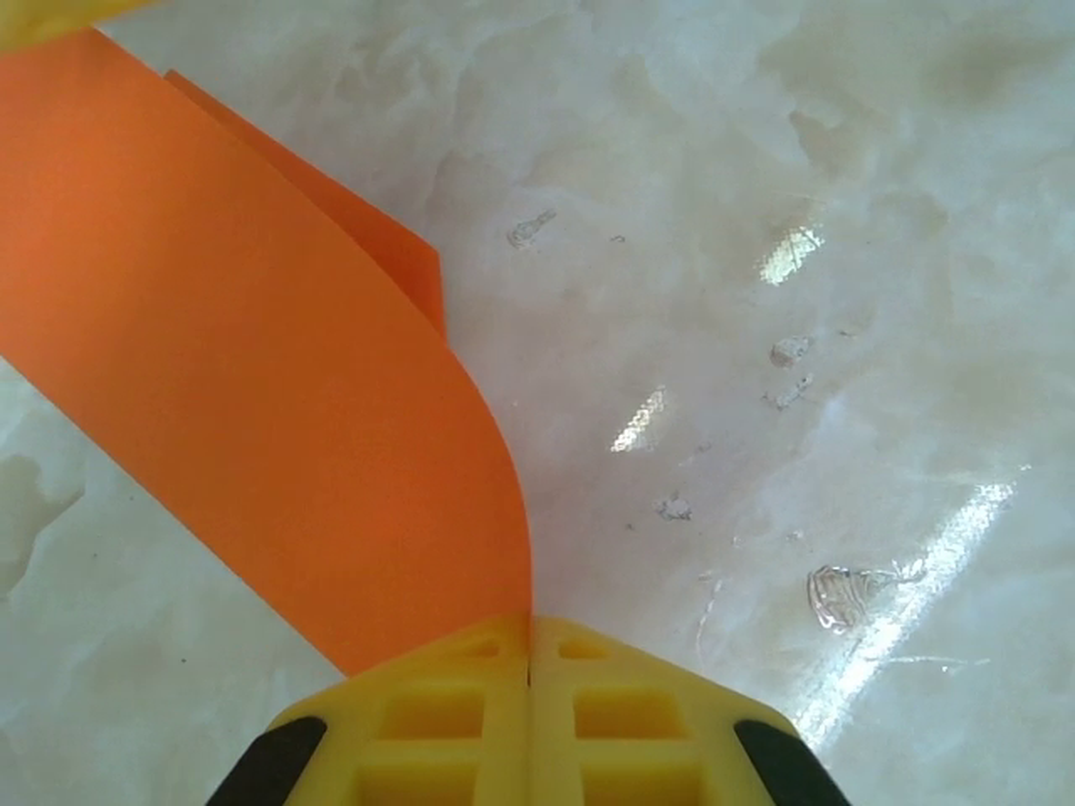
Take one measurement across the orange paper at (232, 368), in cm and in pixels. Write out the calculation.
Physical size ≈ 8.9 cm
Opposite edges: (134, 475), (370, 220)
Apparent size = √((370 - 134)² + (475 - 220)²) = 347 px
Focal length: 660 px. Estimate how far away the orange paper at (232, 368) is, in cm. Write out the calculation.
Depth = focal length × physical size / apparent size = 660 × 8.9 / 347 = 16.9 cm
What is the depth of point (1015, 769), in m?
0.14
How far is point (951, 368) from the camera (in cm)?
15.4
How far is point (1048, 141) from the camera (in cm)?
15.7
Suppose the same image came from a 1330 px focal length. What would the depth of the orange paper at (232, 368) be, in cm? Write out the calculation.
Depth = focal length × physical size / apparent size = 1330 × 8.9 / 347 = 34.1 cm
